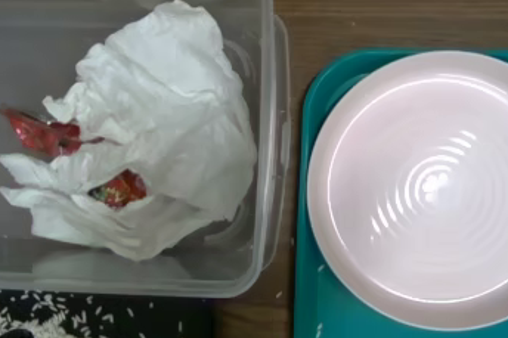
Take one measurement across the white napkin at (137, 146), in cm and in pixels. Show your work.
Physical size ≈ 16.0 cm
Edges: (31, 213), (241, 83)
Size in pixels = √((241 - 31)² + (213 - 83)²) = 247 px
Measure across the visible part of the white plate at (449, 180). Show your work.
Physical size ≈ 18.4 cm
Edges: (449, 52), (449, 329)
Size in pixels = 329 - 52 = 277 px
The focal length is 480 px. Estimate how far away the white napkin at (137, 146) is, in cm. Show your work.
Depth = focal length × physical size / size in pixels = 480 × 16.0 / 247 = 31.1 cm
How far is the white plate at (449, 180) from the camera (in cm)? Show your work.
Depth = focal length × physical size / size in pixels = 480 × 18.4 / 277 = 31.9 cm
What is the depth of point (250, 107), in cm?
33.3
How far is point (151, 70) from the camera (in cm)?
32.3
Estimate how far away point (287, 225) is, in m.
0.35
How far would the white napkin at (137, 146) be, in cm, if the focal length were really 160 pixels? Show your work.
Depth = focal length × physical size / size in pixels = 160 × 16.0 / 247 = 10.4 cm
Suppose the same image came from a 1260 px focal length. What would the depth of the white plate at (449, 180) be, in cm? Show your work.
Depth = focal length × physical size / size in pixels = 1260 × 18.4 / 277 = 83.7 cm
